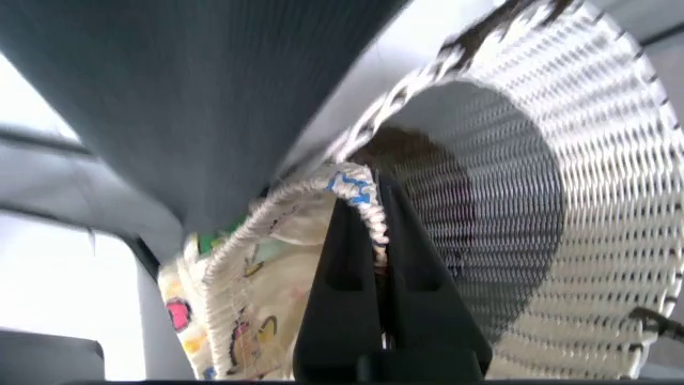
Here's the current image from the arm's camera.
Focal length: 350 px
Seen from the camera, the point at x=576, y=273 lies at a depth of 16.7 in.
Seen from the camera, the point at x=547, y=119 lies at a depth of 18.5 in.
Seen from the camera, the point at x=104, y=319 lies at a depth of 12.0 in.
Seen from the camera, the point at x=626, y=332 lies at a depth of 12.2 in.
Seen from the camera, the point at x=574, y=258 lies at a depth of 17.5 in.
